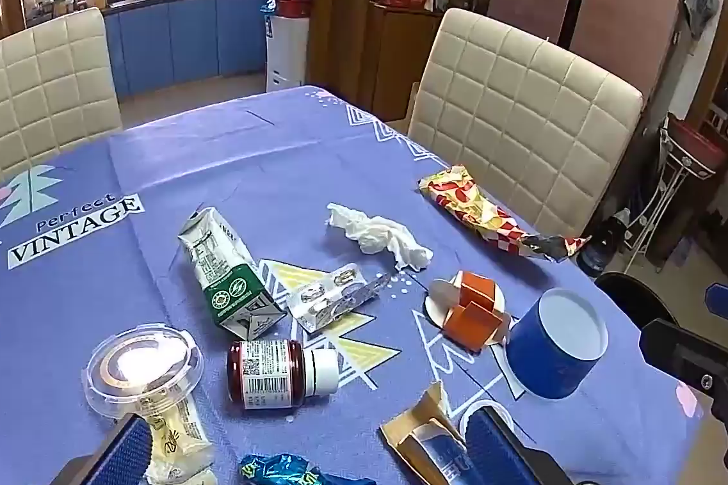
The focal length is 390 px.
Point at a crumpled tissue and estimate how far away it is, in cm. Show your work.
Position in the image: (380, 235)
Edge pixels: (330, 213), (430, 261)
Span in the image = sqrt((430 - 330)**2 + (261 - 213)**2) = 111 px
Real span ~ 10.1 cm
Depth = focal length * real span / span in the image = 390 * 10.1 / 111 = 35.5 cm
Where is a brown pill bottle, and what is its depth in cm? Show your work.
Position in the image: (277, 376)
Edge pixels: (228, 376), (340, 372)
Span in the image = sqrt((340 - 228)**2 + (376 - 372)**2) = 112 px
Real span ~ 7.0 cm
Depth = focal length * real span / span in the image = 390 * 7.0 / 112 = 24.4 cm
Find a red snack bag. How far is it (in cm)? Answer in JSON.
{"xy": [488, 216], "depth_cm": 39.1}
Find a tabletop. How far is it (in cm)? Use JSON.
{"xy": [194, 149], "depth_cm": 48.0}
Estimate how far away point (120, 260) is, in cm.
34.4
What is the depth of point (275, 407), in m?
0.262
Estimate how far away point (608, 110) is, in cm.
39.8
